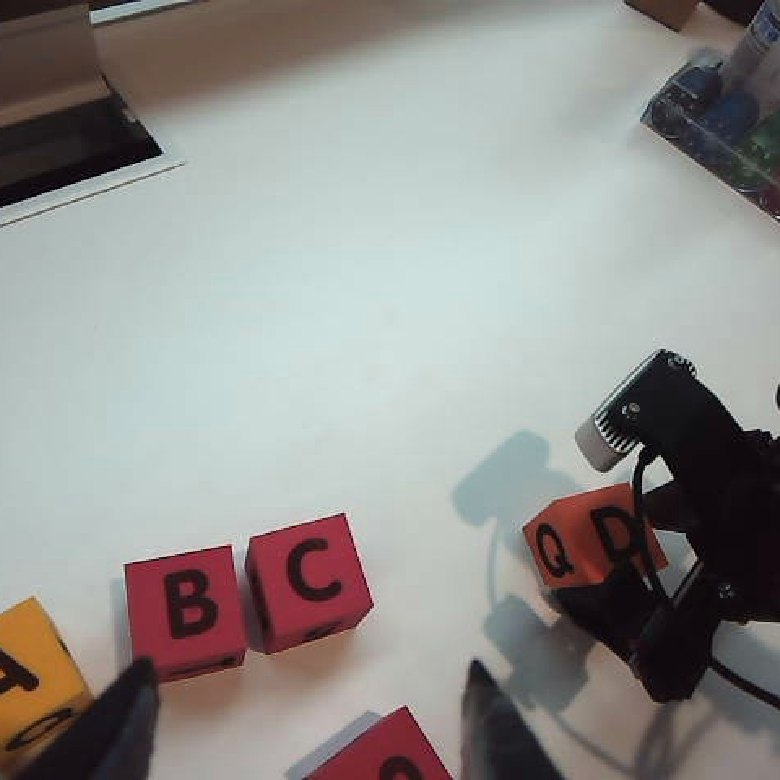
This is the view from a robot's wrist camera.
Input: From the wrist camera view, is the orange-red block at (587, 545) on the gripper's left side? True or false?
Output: False
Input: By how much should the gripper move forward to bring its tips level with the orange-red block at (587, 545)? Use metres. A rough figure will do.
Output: 0.25
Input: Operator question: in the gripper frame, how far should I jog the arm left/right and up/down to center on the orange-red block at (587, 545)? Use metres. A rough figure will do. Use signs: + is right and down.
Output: [0.12, 0.19]
